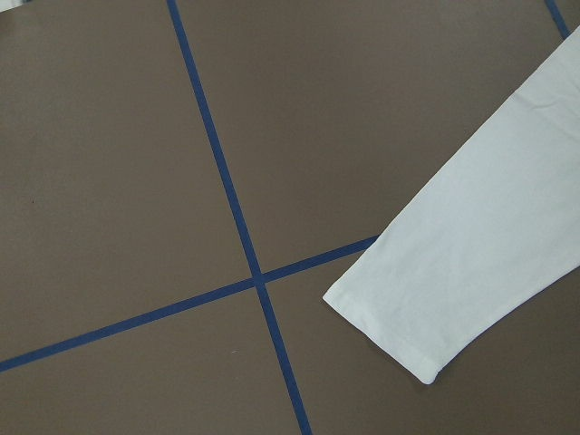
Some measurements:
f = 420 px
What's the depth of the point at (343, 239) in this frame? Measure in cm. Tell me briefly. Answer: 43.8 cm from the camera.
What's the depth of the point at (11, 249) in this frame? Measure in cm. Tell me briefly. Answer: 45.6 cm from the camera.
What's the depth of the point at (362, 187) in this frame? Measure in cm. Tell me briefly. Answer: 44.5 cm from the camera.
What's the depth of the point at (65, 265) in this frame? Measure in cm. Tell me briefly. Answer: 45.0 cm from the camera.
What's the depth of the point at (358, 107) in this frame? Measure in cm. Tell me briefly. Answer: 45.8 cm from the camera.
